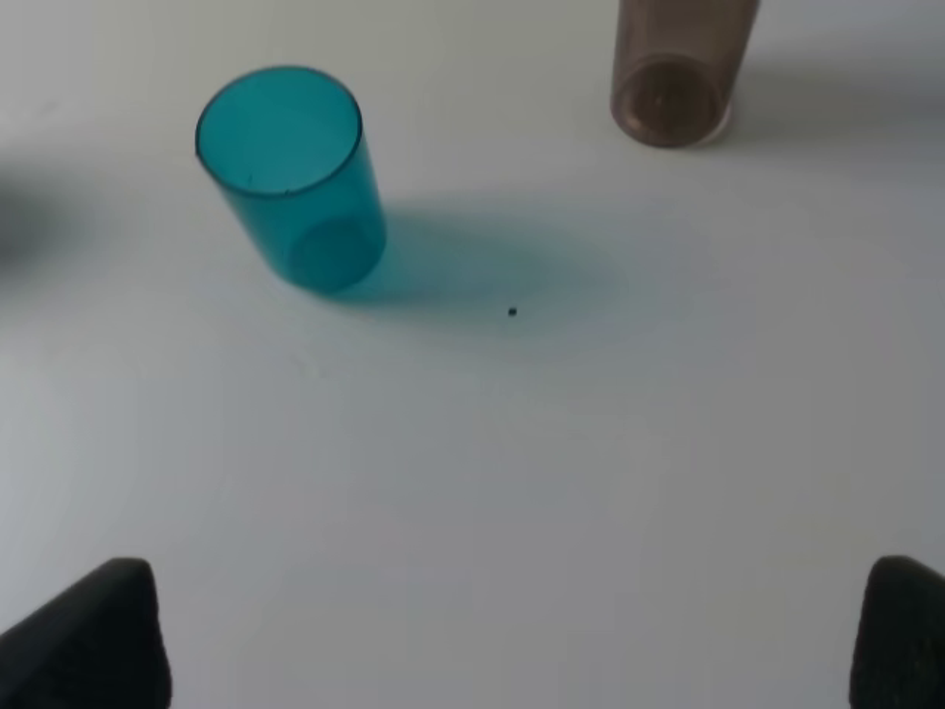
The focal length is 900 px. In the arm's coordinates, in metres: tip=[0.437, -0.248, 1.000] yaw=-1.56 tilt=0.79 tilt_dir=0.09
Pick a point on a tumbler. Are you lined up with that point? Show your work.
Tumbler: at (293, 176)
Spot straight below the gripper: (513, 681)
Gap right in the picture ≈ -0.107 m
Gap up in the picture ≈ 0.245 m
Picture right, in the arm's axes = (cos(yaw), sin(yaw)) = (cos(-1.56), sin(-1.56)) = (0.011, -1.000)
Picture up, in the arm's axes = (-sin(yaw), cos(yaw)) = (1.000, 0.011)
Move = gap right × picture right + gap up × picture up = -0.107 × (0.011, -1.000) + 0.245 × (1.000, 0.011) = (0.244, 0.110) m
Target = tip + move = (0.437, -0.248) + (0.244, 0.110) = (0.681, -0.138) m
Distance to move = √(0.244² + 0.110²) = 0.268 m
Lined up (within 0.02 m)? 0.268 ≥ 0.02, so no
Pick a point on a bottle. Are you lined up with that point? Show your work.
Bottle: at (675, 76)
Spot straight below the gripper: (513, 681)
Gap right in the picture ≈ 0.087 m
Gap up in the picture ≈ 0.278 m
Picture right, in the arm's axes = (cos(yaw), sin(yaw)) = (cos(-1.56), sin(-1.56)) = (0.011, -1.000)
Picture up, in the arm's axes = (-sin(yaw), cos(yaw)) = (1.000, 0.011)
Move = gap right × picture right + gap up × picture up = 0.087 × (0.011, -1.000) + 0.278 × (1.000, 0.011) = (0.279, -0.084) m
Target = tip + move = (0.437, -0.248) + (0.279, -0.084) = (0.716, -0.332) m
Distance to move = √(0.279² + (-0.084)²) = 0.291 m
Lined up (within 0.02 m)? 0.291 ≥ 0.02, so no
